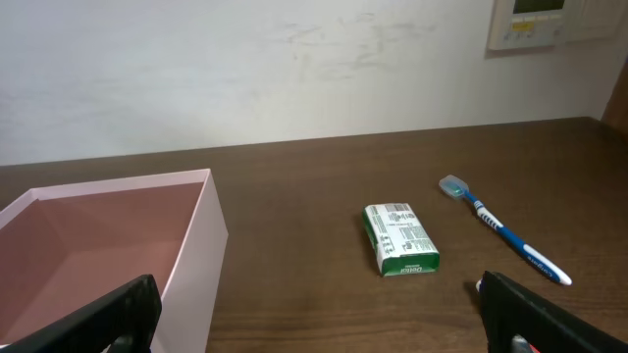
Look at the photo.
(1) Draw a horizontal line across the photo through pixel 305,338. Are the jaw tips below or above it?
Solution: above
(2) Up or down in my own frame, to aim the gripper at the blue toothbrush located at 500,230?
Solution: down
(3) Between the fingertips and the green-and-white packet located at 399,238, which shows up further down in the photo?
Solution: the fingertips
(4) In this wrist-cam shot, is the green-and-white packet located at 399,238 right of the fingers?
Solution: yes
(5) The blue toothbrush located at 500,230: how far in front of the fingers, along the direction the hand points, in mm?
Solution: about 219 mm
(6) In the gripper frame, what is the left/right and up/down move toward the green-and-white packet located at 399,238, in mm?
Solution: right 88 mm, down 119 mm
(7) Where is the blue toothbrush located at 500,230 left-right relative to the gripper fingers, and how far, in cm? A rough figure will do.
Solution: right 21 cm
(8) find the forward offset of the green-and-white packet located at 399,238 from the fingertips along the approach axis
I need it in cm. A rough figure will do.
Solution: about 19 cm
